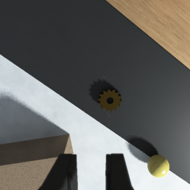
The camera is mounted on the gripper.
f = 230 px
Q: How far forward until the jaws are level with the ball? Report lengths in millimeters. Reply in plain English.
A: That'd be 281 mm.
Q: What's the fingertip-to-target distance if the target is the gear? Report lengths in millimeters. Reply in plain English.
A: Approximately 306 mm.
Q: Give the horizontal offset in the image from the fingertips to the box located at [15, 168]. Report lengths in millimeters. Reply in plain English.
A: I'd say 146 mm left.
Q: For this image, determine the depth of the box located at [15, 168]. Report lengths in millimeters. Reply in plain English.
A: I'd say 371 mm.
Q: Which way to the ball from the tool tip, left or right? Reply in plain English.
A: From what I can see, right.
